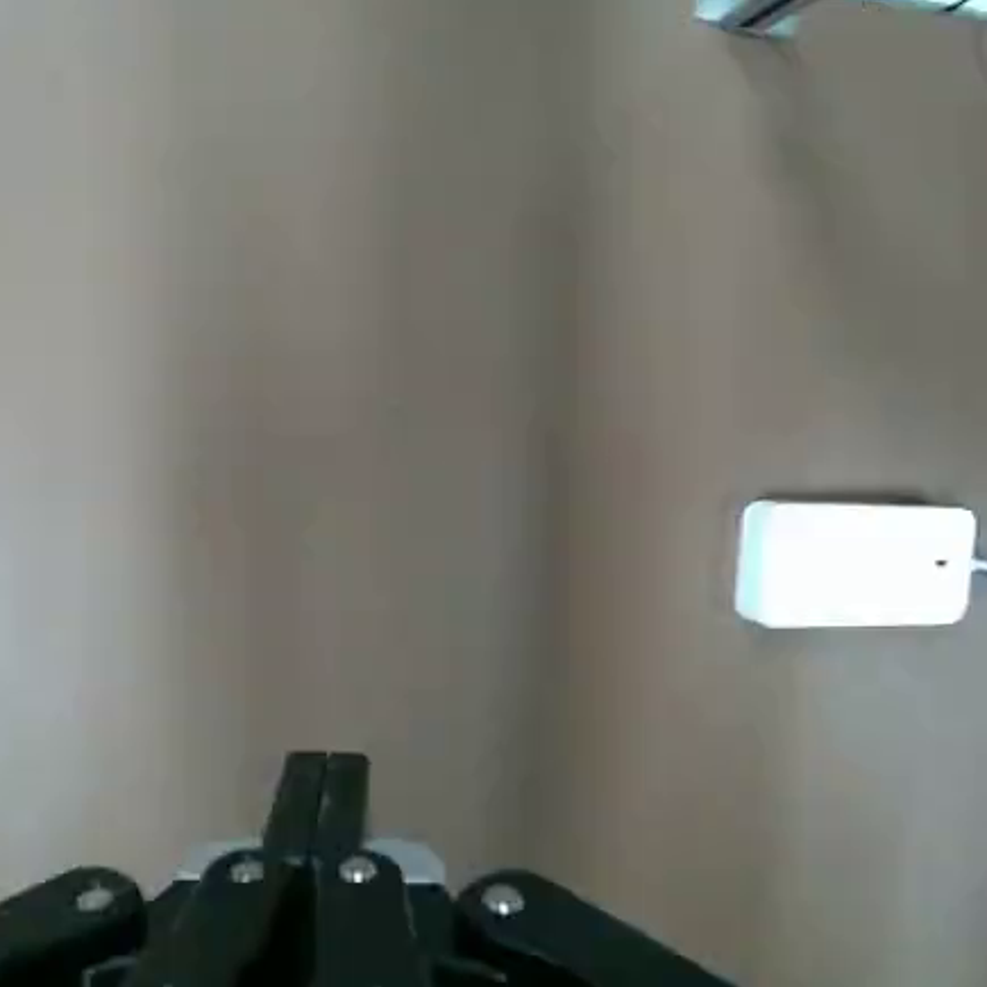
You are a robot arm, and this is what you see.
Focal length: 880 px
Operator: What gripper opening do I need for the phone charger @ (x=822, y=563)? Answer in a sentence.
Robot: Edge to edge, the phone charger @ (x=822, y=563) spans 87 mm.
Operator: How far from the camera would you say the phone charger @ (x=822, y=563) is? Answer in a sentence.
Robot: The phone charger @ (x=822, y=563) sits 618 mm from the camera.
